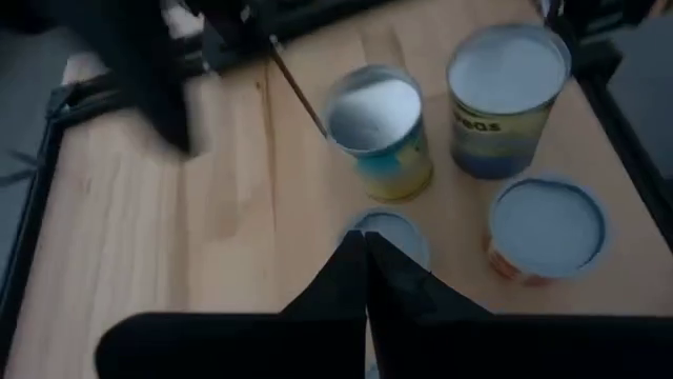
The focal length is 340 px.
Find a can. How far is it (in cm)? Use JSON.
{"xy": [508, 72], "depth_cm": 20.3}
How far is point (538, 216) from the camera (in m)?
0.212
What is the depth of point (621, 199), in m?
0.275
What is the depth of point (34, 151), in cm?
56.1
